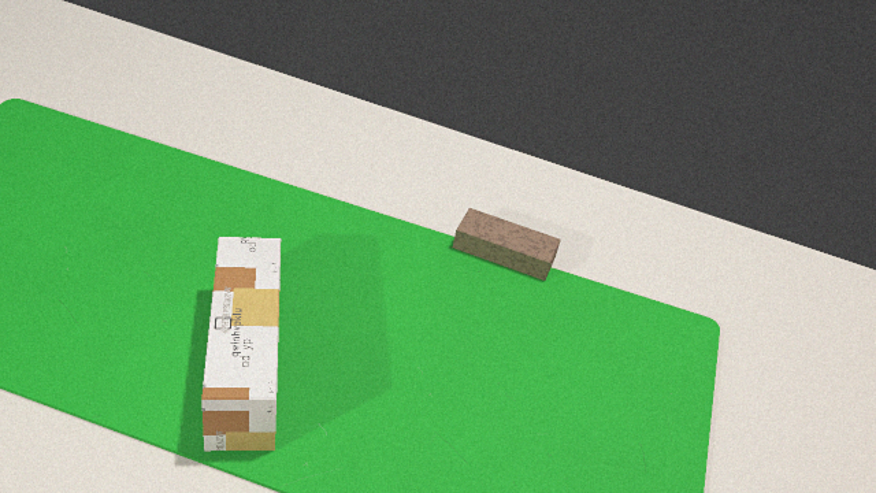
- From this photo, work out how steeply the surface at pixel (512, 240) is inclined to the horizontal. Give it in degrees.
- ~1 deg
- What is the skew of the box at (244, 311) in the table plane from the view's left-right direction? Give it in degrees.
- ~83 deg
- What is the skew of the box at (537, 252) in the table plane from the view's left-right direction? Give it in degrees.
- ~21 deg
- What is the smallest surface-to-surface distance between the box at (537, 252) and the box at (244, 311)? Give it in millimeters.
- ~123 mm
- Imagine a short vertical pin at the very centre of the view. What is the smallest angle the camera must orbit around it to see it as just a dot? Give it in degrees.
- ~49 deg
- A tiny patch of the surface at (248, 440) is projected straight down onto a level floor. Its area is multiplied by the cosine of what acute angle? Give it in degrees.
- ~90 deg
